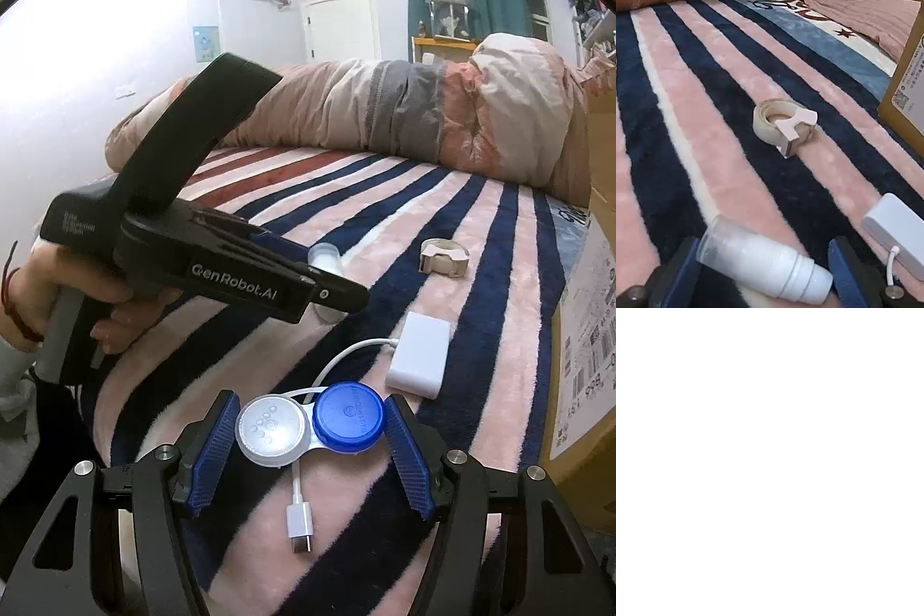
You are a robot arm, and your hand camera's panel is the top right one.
How wide is the beige tape dispenser at (785, 127), so I know how far to open the claw?
(A) 0.067 m
(B) 0.044 m

(B)

Which one is farther, camera-wise: the white adapter at (904, 241) or the beige tape dispenser at (785, 127)?
(A) the beige tape dispenser
(B) the white adapter

(A)

